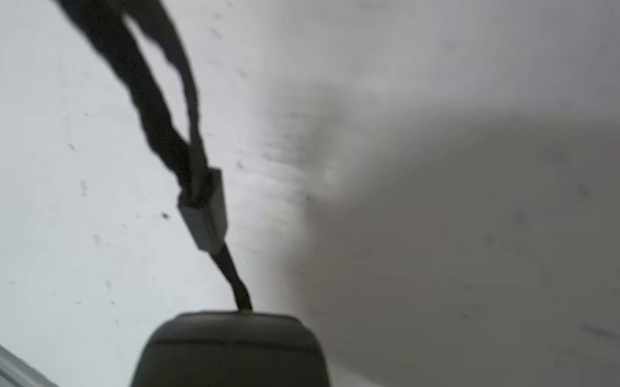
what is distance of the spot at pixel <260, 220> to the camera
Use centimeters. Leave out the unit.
11.4
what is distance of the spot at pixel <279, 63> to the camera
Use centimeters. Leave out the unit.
9.9
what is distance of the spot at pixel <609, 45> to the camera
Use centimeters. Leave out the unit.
7.7
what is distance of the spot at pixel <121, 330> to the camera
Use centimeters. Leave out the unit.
15.8
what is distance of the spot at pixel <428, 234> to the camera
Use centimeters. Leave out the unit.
9.7
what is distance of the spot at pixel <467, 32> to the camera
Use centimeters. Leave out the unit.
8.3
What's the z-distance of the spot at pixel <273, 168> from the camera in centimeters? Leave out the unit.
10.8
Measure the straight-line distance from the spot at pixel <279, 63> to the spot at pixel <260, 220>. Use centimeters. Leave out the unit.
3.5
